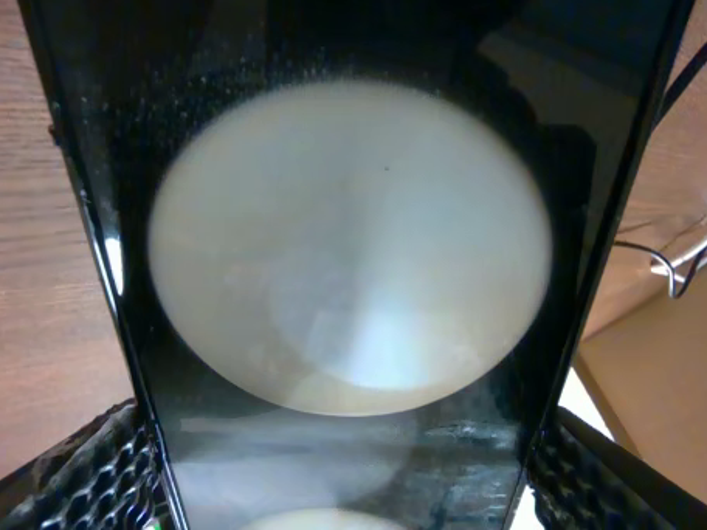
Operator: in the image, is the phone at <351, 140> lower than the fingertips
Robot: no
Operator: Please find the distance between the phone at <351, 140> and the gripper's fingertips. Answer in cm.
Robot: 5.7
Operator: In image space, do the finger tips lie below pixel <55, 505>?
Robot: no
